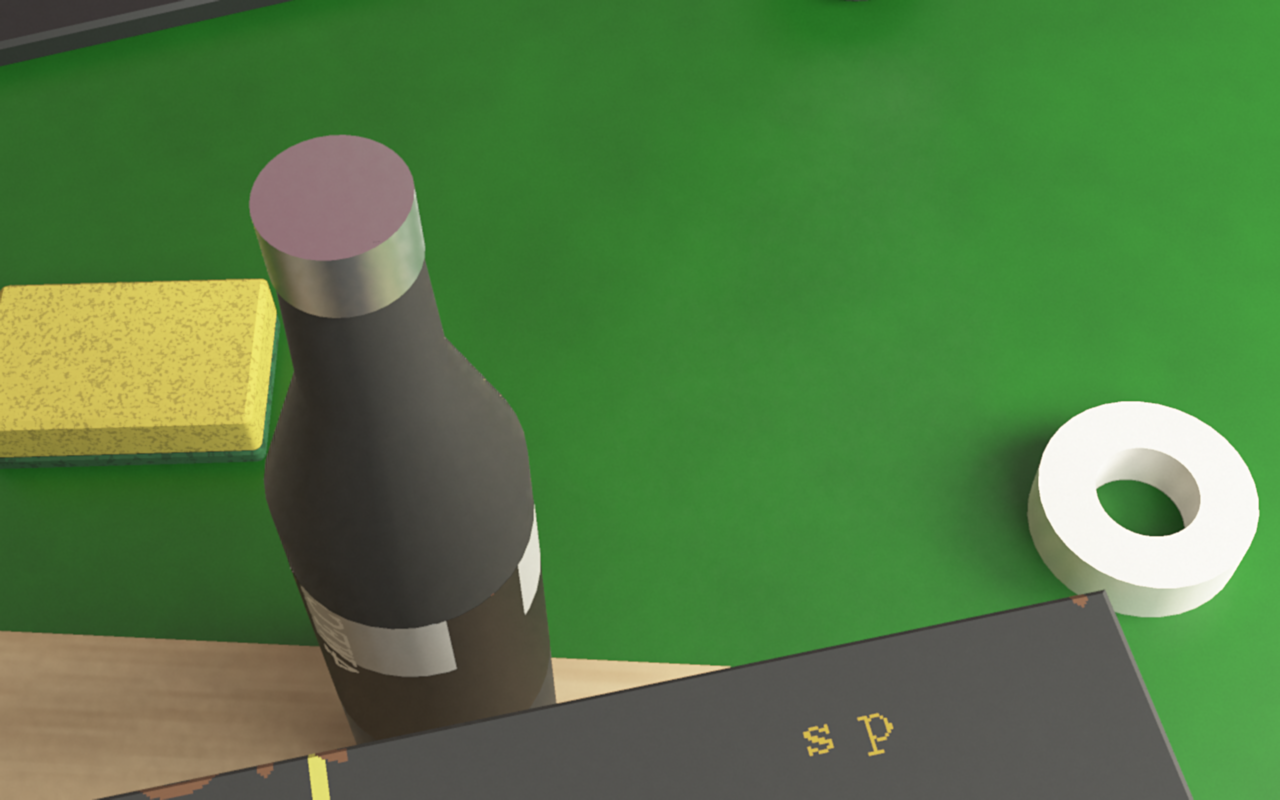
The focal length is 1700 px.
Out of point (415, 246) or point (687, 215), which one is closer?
point (415, 246)

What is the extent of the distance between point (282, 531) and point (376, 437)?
4.4cm

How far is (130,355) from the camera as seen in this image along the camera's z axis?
0.544 metres

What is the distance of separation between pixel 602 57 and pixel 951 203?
5.76 inches

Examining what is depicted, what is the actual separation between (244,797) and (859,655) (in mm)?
72

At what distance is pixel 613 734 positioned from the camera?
0.195 m

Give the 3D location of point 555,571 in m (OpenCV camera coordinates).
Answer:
(-0.026, 0.053, 0.528)

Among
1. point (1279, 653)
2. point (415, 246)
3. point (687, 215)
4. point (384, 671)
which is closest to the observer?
point (415, 246)

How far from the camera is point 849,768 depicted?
19.3cm

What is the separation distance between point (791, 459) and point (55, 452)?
0.236 m

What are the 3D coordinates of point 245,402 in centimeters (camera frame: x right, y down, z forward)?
(-12.4, 0.1, 53.4)

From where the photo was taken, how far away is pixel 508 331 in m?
0.580

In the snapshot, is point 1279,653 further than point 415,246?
Yes

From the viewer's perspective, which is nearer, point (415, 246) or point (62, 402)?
point (415, 246)

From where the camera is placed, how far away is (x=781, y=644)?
0.514m

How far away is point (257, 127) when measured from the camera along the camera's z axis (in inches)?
24.93

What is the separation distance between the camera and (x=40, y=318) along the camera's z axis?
552 mm

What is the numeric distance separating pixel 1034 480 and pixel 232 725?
0.845 ft

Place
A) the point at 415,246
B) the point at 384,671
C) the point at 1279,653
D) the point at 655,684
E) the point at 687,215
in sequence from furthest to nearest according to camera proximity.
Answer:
1. the point at 687,215
2. the point at 1279,653
3. the point at 384,671
4. the point at 415,246
5. the point at 655,684

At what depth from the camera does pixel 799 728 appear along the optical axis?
0.641 ft

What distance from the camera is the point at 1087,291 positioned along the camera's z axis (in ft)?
1.928

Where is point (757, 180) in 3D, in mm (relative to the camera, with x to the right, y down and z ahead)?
(43, -80, 617)

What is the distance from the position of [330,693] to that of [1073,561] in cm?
22.6
